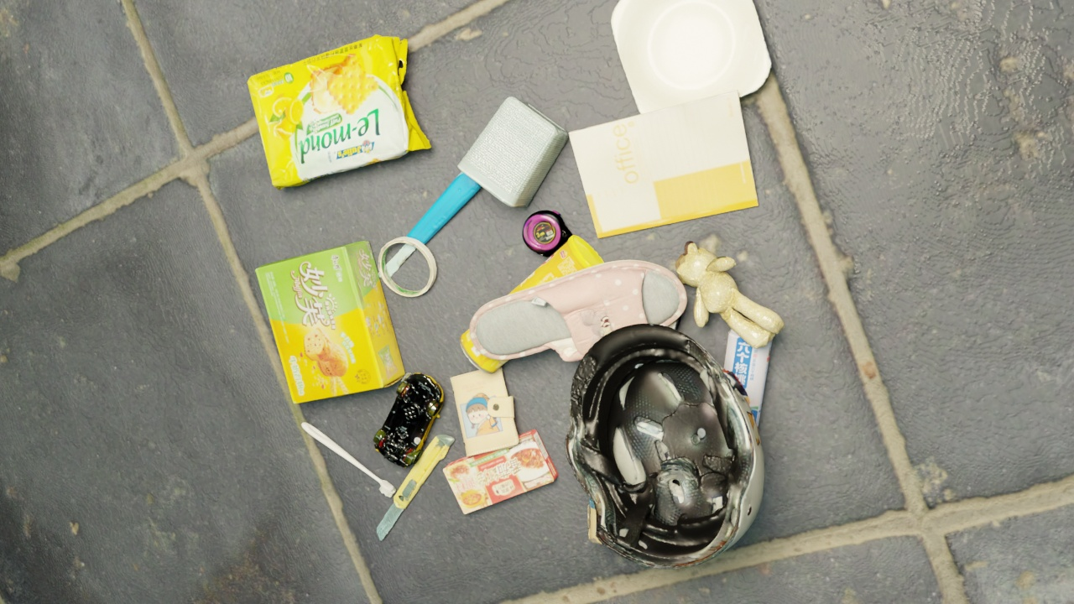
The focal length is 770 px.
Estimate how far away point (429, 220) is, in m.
1.059
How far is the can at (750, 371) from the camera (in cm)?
96.0
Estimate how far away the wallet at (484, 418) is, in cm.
107.8
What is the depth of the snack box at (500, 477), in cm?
109.7
